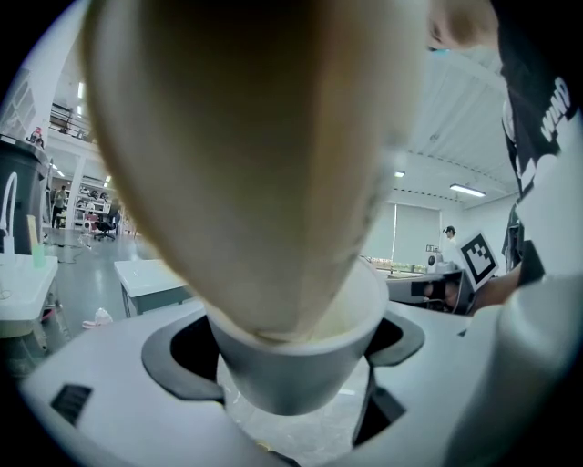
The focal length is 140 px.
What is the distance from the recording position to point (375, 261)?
3.802 m

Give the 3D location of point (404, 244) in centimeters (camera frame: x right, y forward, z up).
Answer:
(359.8, 358.0, -37.5)

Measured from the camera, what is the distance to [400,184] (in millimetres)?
3360

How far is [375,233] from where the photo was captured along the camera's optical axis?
12.740 feet

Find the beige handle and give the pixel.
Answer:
[246, 155]

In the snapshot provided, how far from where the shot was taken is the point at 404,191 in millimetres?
3414

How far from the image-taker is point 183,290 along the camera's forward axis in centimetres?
56.1

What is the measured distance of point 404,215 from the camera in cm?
355.7

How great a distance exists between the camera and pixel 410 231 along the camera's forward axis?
350.7cm

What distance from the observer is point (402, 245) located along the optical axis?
11.854 ft

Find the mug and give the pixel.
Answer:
[292, 361]
